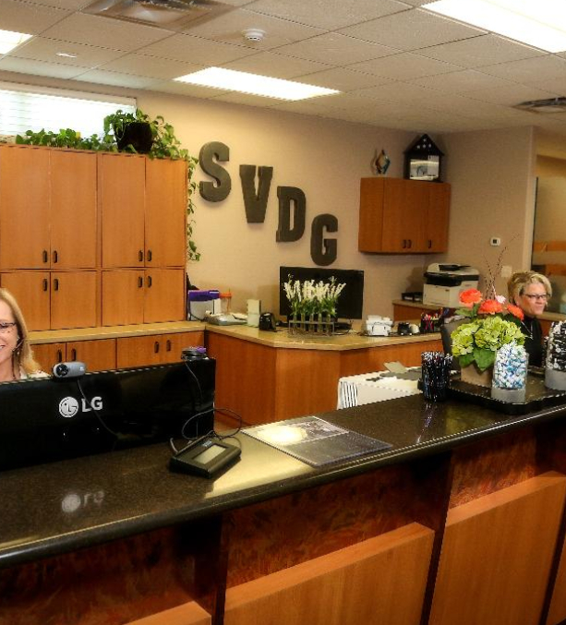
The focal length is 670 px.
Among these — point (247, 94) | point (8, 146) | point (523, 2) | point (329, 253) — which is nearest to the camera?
point (523, 2)

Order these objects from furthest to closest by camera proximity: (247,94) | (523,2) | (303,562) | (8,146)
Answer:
(247,94) > (8,146) > (523,2) > (303,562)

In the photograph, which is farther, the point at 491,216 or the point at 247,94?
the point at 491,216

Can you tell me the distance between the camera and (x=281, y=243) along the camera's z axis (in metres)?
6.93

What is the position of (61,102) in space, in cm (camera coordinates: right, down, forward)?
(-186, -176, 564)

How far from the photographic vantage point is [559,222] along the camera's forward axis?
783cm

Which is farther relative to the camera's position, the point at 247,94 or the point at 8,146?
the point at 247,94

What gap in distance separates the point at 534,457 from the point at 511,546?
1.42 ft

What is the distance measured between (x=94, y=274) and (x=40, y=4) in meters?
2.25

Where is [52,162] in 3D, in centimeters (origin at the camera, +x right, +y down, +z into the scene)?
(-174, -113, 507)

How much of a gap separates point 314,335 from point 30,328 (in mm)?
2189

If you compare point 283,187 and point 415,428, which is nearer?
point 415,428

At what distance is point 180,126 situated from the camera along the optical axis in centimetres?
609

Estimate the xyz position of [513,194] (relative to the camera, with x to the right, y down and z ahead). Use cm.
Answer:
(247, -127, 721)

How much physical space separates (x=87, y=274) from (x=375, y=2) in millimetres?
3089

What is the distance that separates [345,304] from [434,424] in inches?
130

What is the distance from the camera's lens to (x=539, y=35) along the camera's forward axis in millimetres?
3832

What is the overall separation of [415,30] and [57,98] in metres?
3.21

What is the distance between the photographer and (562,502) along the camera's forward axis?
2824 millimetres

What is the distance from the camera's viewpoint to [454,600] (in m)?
2.43

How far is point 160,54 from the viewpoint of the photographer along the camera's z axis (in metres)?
4.55

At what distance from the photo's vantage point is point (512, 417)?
247 cm

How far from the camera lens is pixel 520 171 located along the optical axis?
7.14 metres
